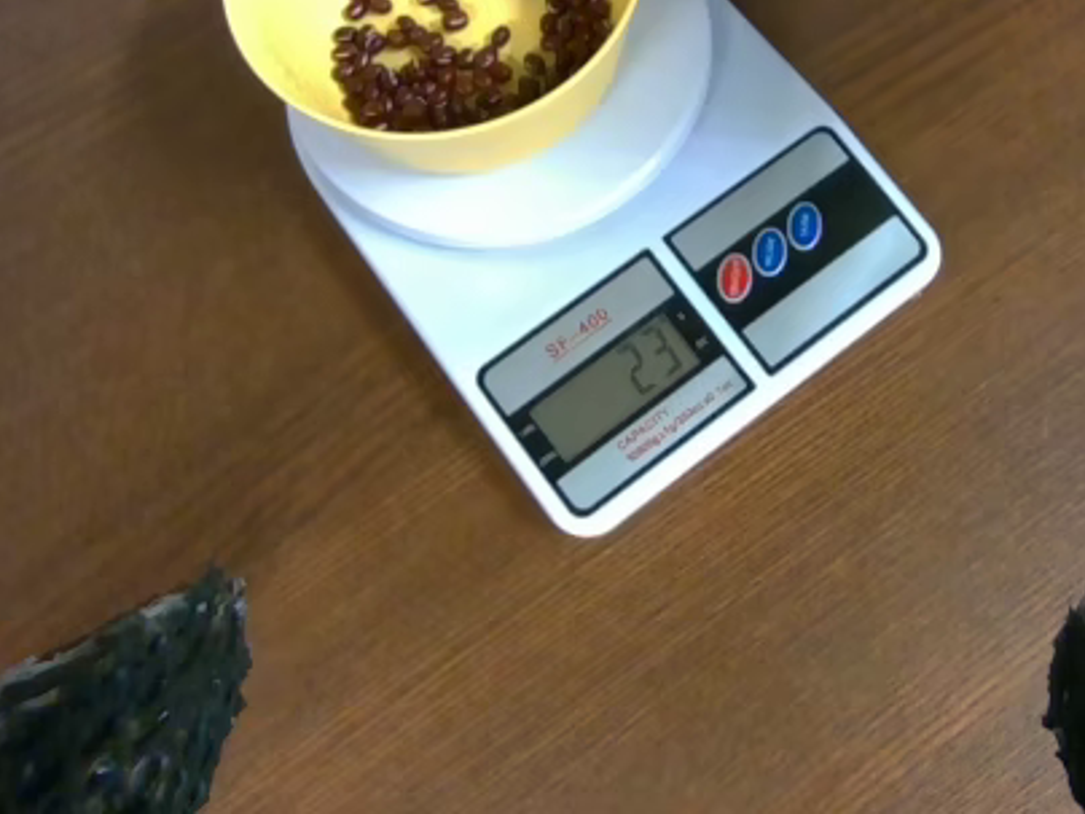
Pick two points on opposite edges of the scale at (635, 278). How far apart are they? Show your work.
Actual size ≈ 15.2 cm
Edges: (424, 341), (789, 67)
Size in pixels = √((789 - 424)² + (341 - 67)²) = 456 px
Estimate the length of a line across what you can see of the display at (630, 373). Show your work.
Actual size ≈ 5.1 cm
Edges: (548, 436), (681, 336)
Size in pixels = √((681 - 548)² + (436 - 336)²) = 166 px
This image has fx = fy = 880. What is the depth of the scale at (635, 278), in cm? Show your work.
Depth = focal length · actual size / size in pixels = 880 · 15.2 / 456 = 29.3 cm
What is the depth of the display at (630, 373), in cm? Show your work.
Depth = focal length · actual size / size in pixels = 880 · 5.1 / 166 = 27.0 cm
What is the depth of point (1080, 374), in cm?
28.6
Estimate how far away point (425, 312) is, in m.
0.28
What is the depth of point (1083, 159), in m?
0.31
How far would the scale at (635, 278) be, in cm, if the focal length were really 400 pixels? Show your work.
Depth = focal length · actual size / size in pixels = 400 · 15.2 / 456 = 13.3 cm
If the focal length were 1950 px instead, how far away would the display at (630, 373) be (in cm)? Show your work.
Depth = focal length · actual size / size in pixels = 1950 · 5.1 / 166 = 59.9 cm
